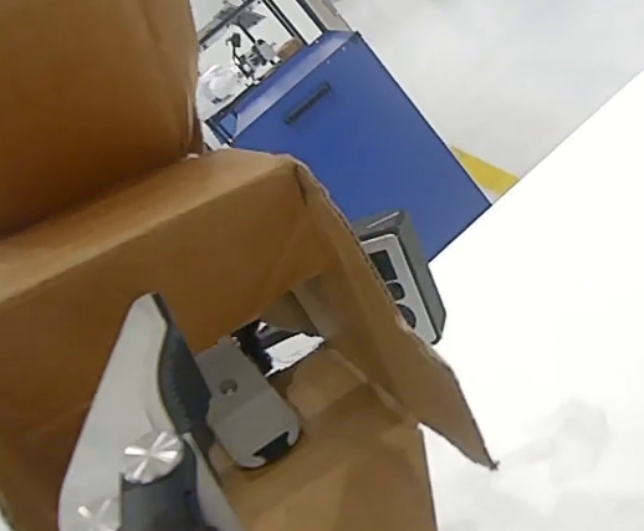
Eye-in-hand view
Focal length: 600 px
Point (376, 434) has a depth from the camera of 17 centimetres.
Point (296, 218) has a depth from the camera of 15 centimetres.
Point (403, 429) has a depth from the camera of 17 centimetres.
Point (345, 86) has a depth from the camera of 148 centimetres.
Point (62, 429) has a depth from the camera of 15 centimetres.
